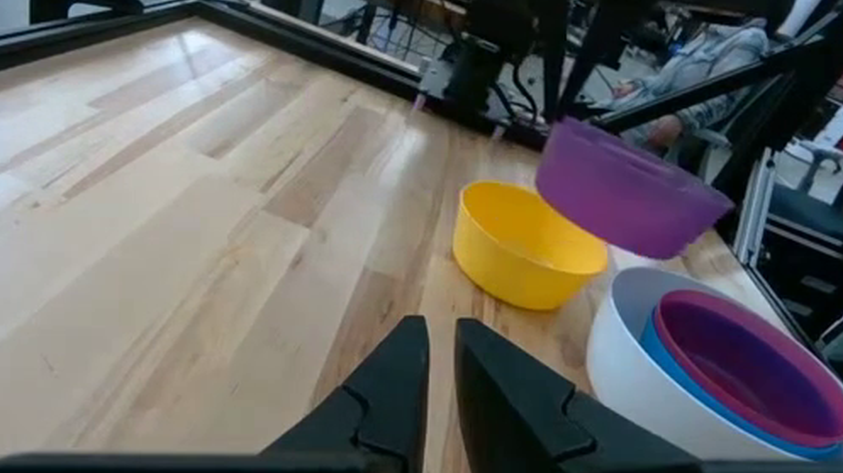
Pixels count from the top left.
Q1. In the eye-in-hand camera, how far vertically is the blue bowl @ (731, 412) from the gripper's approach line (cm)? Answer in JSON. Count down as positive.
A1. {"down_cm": 11.9}

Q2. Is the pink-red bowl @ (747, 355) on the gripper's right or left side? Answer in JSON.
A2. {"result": "right"}

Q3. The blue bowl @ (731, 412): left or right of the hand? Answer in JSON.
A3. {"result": "right"}

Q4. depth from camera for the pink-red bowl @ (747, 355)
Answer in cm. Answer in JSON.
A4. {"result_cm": 38.1}

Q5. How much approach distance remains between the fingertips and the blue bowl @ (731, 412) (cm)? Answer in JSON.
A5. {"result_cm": 14.5}

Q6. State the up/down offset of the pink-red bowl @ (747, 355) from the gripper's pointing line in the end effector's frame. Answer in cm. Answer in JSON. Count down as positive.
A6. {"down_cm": 14.0}

